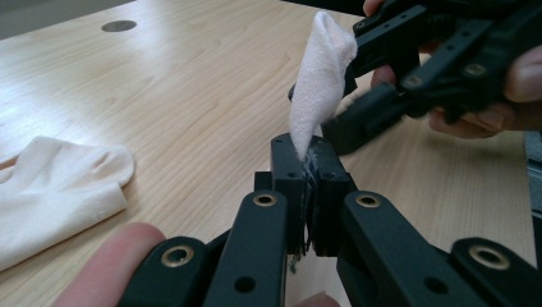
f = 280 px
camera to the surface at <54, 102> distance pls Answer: 26.6 centimeters.
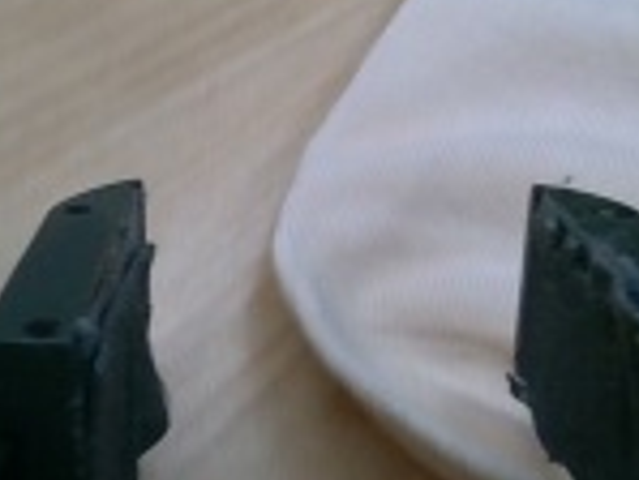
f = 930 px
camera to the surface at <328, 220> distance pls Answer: 12.1 centimeters.
